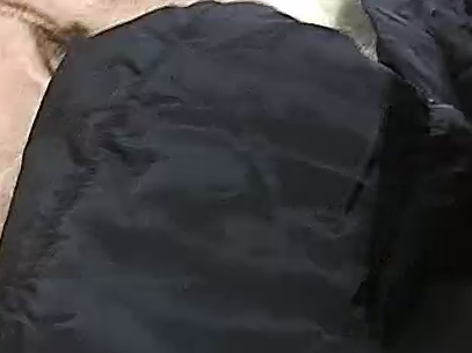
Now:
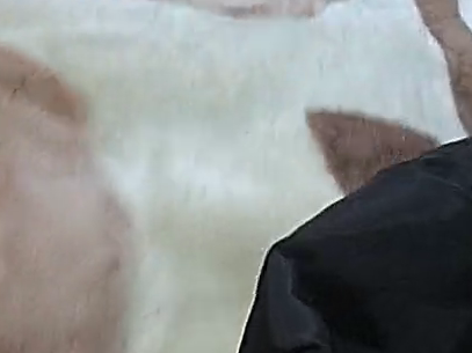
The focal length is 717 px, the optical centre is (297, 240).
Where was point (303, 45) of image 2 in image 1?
out of view
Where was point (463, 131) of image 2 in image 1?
out of view
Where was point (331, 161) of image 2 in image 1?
out of view
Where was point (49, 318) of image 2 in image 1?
out of view
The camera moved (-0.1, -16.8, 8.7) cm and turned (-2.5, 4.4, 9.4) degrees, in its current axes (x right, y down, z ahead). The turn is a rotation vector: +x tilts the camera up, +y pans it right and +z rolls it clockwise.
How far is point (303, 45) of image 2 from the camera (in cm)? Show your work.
Same point in image 1: out of view, so can't triangulate
Depth ≈ 45.5 cm
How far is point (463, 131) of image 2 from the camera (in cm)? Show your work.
Same point in image 1: out of view, so can't triangulate
Depth ≈ 46.0 cm
